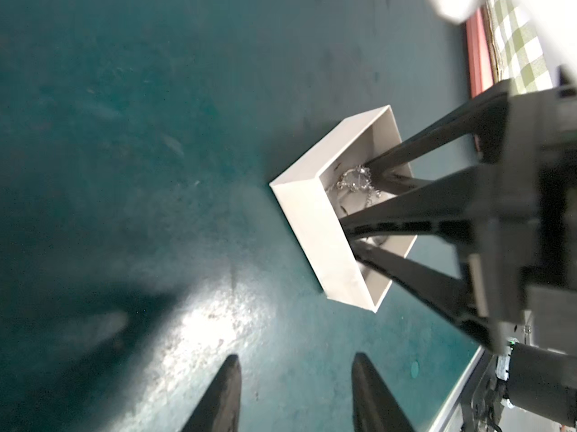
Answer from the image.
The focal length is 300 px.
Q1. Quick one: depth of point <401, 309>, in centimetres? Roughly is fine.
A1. 22 centimetres.

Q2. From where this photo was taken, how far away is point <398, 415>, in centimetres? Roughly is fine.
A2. 7 centimetres.

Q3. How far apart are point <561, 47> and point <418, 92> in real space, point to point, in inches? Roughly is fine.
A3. 8 inches.

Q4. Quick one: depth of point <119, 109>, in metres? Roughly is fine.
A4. 0.10 metres.

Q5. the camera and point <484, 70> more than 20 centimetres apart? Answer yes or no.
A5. Yes.

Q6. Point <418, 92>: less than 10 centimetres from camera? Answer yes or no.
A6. No.

